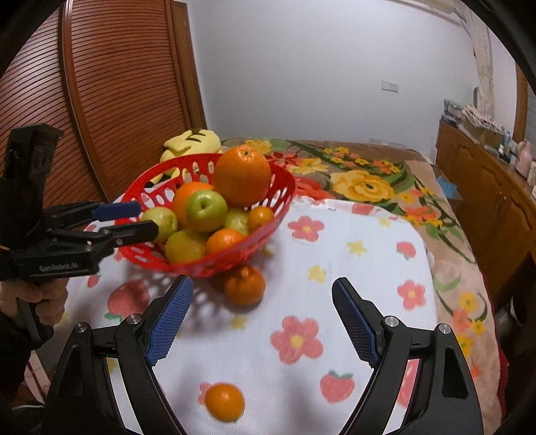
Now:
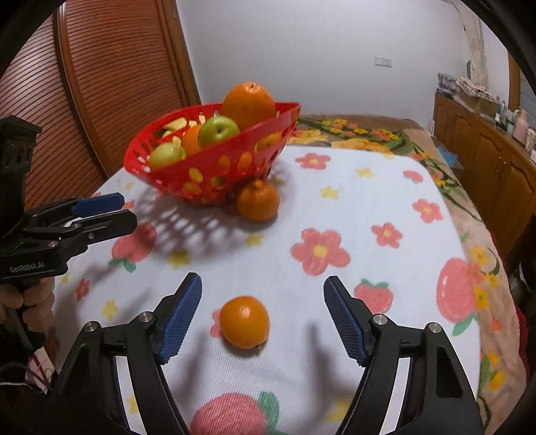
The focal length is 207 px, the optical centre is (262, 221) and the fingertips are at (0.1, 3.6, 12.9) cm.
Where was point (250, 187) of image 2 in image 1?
[237, 276]
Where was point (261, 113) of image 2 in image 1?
[253, 186]
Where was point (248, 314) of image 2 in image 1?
[227, 398]
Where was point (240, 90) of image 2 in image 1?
[232, 156]
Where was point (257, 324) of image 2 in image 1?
[234, 406]
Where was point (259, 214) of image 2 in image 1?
[244, 301]
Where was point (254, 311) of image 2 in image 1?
[232, 396]
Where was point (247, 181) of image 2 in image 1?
[233, 268]
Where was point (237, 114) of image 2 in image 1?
[226, 185]
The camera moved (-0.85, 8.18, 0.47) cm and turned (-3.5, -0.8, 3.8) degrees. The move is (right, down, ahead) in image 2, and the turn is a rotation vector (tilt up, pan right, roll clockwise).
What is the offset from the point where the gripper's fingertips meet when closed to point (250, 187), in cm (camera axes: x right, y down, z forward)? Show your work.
Same point in image 1: (237, 276)
Lens distortion: small
Without the rotation = (237, 276) rotated by (3.5, 0.8, -3.8) degrees = (243, 264)
Parallax in y = 264 − 187 = 77 px
Pixels from centre = 264 − 221 = 43 px
Depth = (focal length × move down − pixels from centre × move ahead) / parallax = (207 × 8.18 − 43 × 0.47) / 77 = (1693.26 − 20.21) / 77 = 1673.05 / 77 = 21.7 cm
Right of the camera = (x − centre x) × depth / focal length = (250 − 262) × 21.7 / 207 = -1.3 cm
Down from the camera = (y − centre y) × depth / focal length = (187 − 221) × 21.7 / 207 = -3.6 cm
From the fingertips = (right, down, depth) − fingertips = (-1.3, -3.6, 21.7) − (0.1, 3.6, 12.9) = (-1.4, -7.2, 8.8) cm
Between the fingers? no
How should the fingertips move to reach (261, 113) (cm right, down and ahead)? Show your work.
Same point in image 1: (253, 186)
Lens distortion: too large to triangulate
Depth by eye ≈ 24.3 cm
Right of the camera ≈ -0.1 cm
Down from the camera ≈ -14.2 cm
From the fingertips = (right, down, depth) − fingertips = (-0.1, -14.2, 24.3) − (0.1, 3.6, 12.9) = (-0.2, -17.8, 11.4) cm
Between the fingers? no
